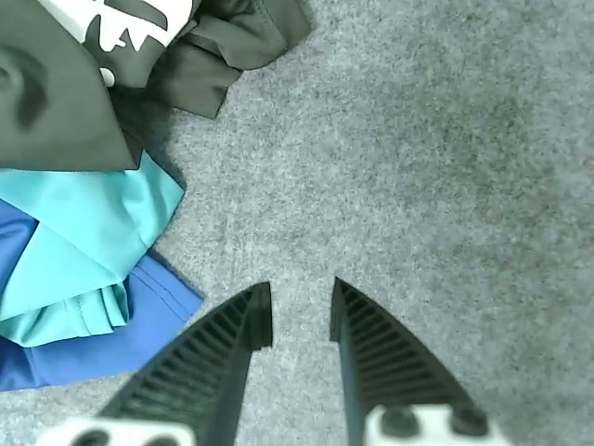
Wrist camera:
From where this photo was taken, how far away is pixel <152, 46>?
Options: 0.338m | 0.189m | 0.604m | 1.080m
0.189m

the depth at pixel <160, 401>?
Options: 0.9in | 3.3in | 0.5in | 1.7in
3.3in

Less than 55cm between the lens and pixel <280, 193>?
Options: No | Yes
Yes

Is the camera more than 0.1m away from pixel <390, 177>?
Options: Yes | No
Yes

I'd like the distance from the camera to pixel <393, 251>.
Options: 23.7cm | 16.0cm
23.7cm

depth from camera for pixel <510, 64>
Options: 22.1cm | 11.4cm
22.1cm

